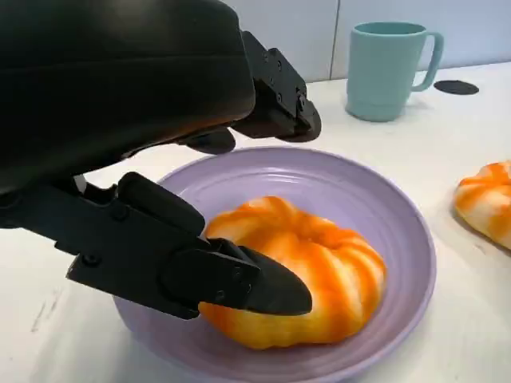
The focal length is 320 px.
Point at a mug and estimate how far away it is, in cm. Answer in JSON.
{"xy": [386, 49], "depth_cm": 30.0}
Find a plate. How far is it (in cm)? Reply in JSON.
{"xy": [327, 185], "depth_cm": 25.4}
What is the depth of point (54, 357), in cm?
17.1
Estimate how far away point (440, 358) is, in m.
0.162
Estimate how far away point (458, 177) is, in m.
0.276
